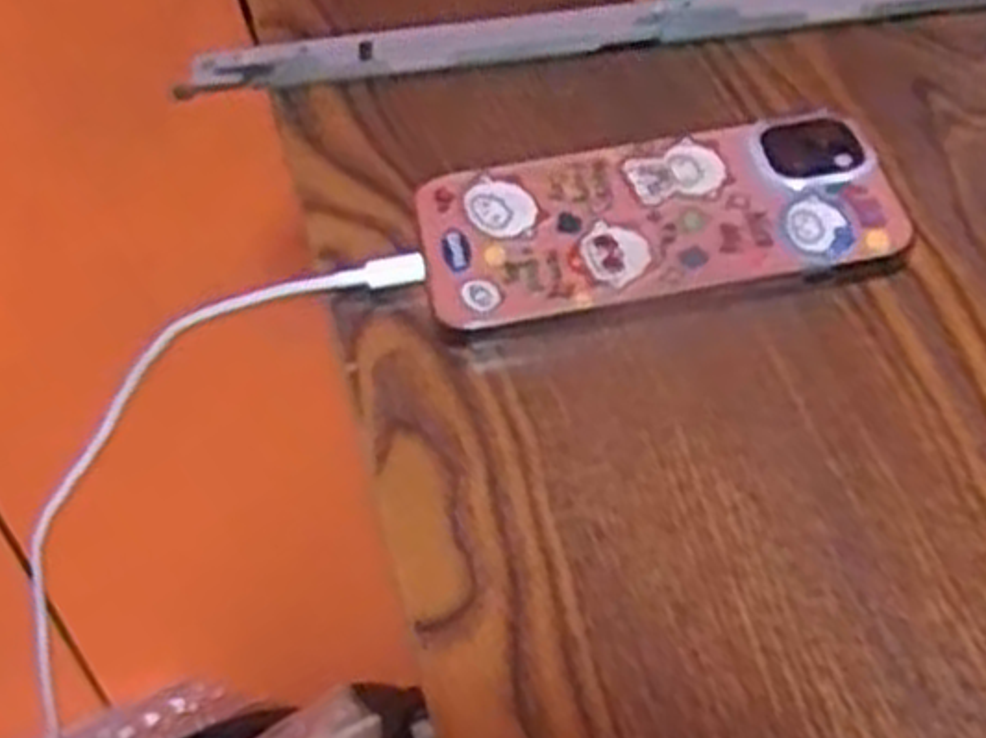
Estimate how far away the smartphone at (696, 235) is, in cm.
43.3
